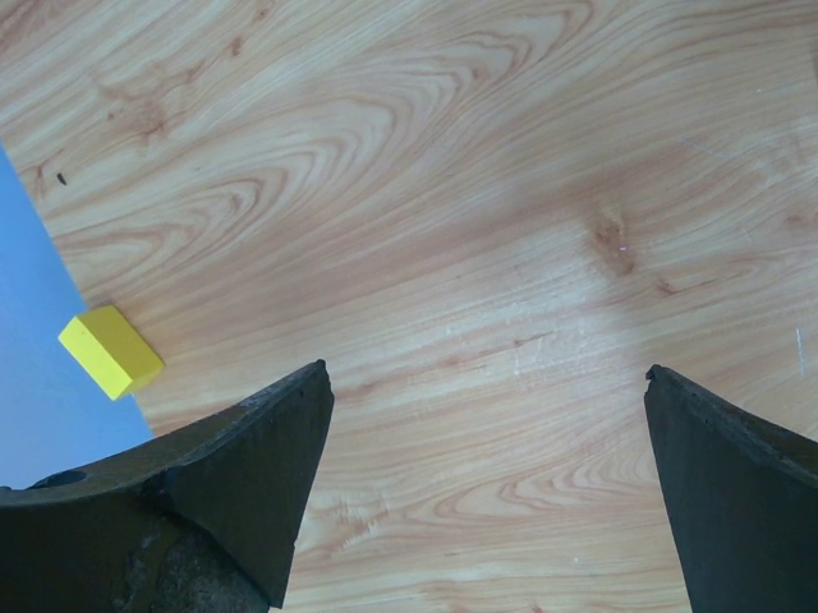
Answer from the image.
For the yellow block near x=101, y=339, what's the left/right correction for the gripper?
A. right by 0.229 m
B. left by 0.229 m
B. left by 0.229 m
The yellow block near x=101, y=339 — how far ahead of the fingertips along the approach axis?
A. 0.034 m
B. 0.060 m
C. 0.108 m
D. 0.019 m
C. 0.108 m
